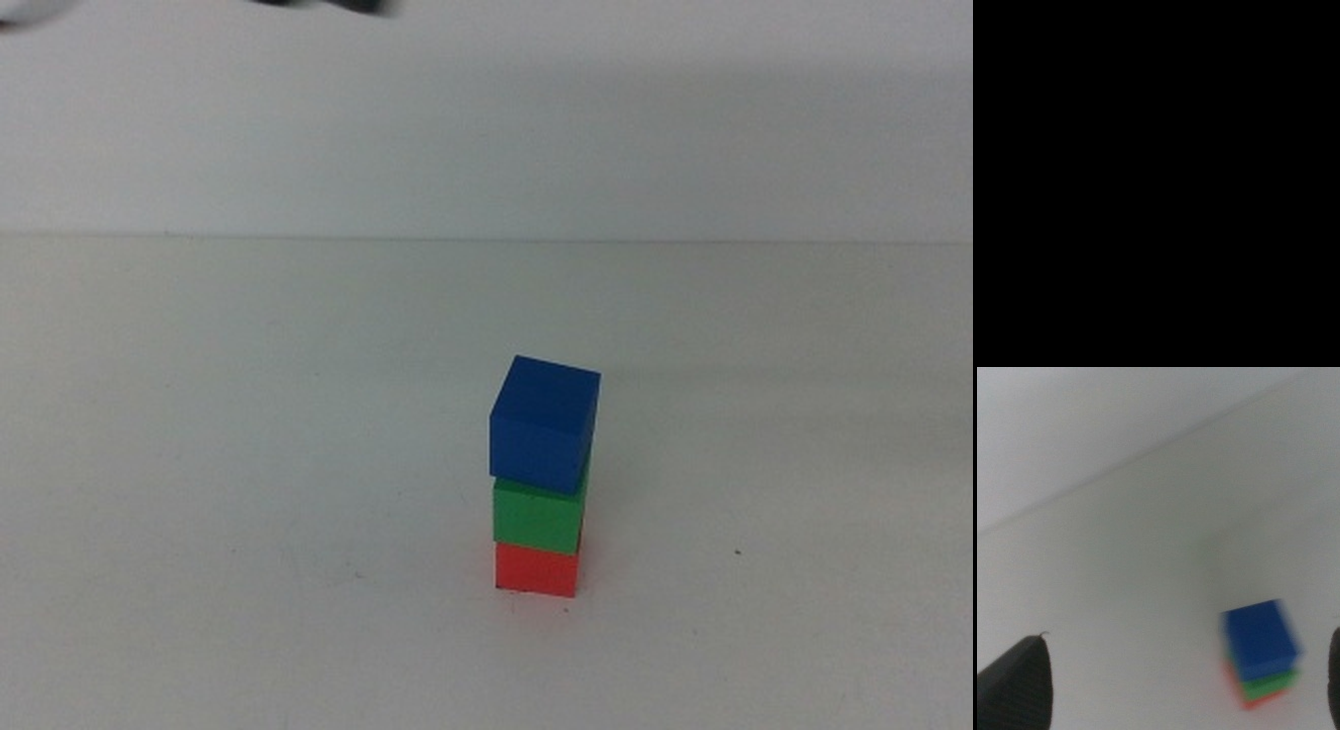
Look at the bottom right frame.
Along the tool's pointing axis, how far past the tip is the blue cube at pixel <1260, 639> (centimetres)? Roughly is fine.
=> 23 cm.
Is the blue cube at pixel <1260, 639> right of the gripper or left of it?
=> Right.
